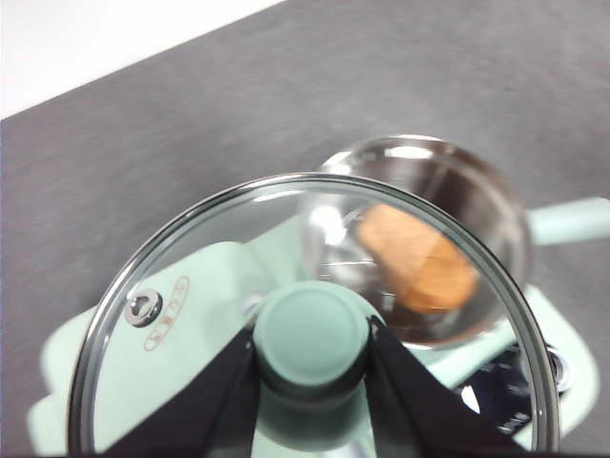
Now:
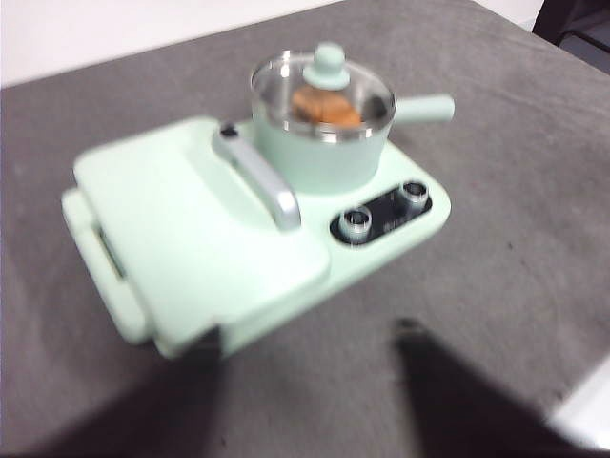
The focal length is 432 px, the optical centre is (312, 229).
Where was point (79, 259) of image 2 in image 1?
hidden
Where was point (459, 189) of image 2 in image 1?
[594, 299]
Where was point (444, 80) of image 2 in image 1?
[567, 90]
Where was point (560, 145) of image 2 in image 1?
out of view
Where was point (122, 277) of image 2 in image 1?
out of view
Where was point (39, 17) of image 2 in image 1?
out of view
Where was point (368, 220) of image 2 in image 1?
hidden
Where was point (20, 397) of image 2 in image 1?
out of view
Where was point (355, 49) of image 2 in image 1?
[436, 38]
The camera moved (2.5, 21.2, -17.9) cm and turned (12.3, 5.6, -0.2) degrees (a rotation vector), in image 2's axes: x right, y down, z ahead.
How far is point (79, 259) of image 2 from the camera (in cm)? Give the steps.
In image 1: hidden, so can't triangulate
Estimated depth ~ 46.8 cm
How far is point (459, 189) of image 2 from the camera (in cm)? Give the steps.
In image 1: (594, 299)
Lens distortion: small
Corrected for the turn = (594, 299) rotated by (-12.3, -5.6, 0.2) degrees = (551, 393)
Shift in y = 393 - 189 = 204 px
Pixels from centre = 393 - 229 = 164 px
Depth = (focal length * move down - pixels from centre * move ahead) / shift = (432 * 21.2 - 164 * (-17.9)) / 204 = (9158.4 - (-2935.6)) / 204 = 12094 / 204 = 59.3 cm
